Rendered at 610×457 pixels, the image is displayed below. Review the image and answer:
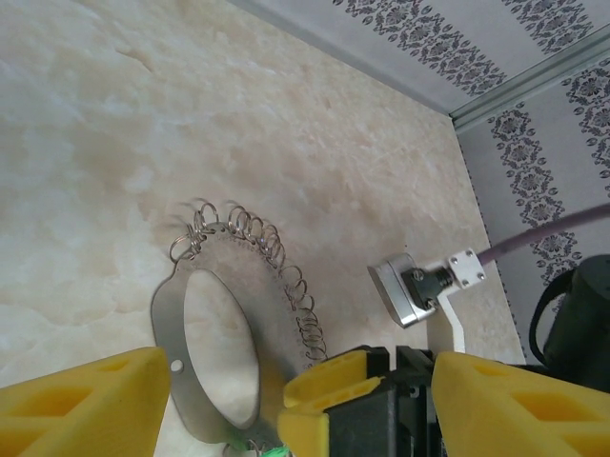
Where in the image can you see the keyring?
(172, 325)

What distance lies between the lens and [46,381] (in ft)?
0.239

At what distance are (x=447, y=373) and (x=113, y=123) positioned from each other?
0.268 metres

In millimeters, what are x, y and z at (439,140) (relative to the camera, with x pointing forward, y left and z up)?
(652, -247, 159)

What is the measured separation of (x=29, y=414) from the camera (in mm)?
67

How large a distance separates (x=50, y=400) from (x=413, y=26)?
603mm

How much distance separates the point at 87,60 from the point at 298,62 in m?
0.244

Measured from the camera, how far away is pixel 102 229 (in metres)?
0.238

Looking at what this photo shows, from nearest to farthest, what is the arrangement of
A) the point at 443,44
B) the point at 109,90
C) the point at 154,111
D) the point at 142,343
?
1. the point at 142,343
2. the point at 109,90
3. the point at 154,111
4. the point at 443,44

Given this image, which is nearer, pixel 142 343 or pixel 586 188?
pixel 142 343

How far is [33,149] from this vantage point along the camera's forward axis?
226mm

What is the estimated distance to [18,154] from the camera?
21.9 cm

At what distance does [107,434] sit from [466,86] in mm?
787

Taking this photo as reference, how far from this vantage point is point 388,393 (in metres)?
0.183

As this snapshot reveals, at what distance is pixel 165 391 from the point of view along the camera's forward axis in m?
0.094

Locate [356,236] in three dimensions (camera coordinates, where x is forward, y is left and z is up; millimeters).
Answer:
(410, -64, -5)

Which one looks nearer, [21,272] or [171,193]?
[21,272]

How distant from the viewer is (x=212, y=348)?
0.261 m
